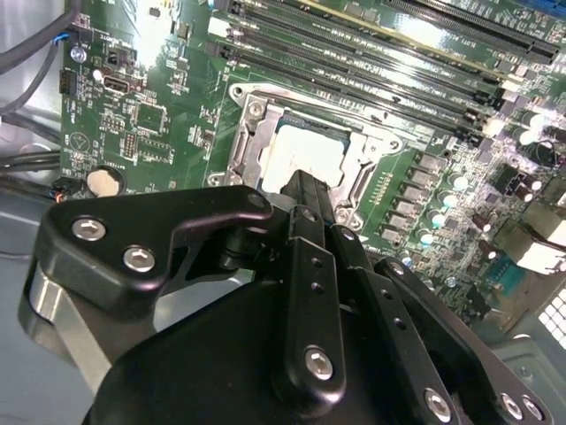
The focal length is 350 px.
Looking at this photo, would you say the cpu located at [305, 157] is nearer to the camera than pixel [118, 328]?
No
